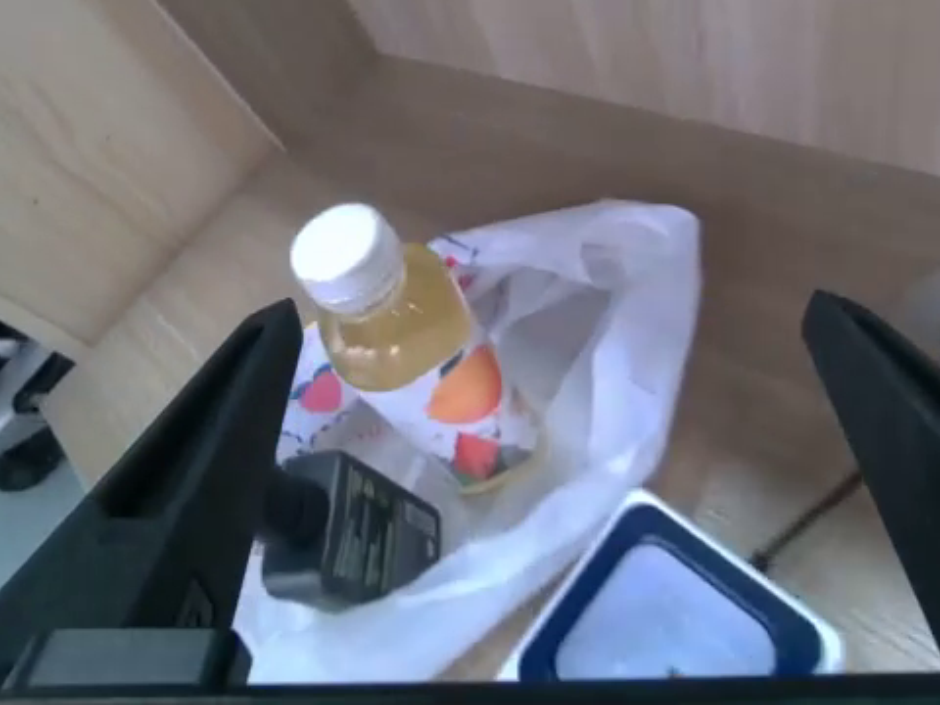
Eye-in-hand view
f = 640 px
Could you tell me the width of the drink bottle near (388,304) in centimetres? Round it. 6
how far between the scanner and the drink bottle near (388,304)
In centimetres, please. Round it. 16
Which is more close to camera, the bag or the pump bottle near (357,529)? pump bottle
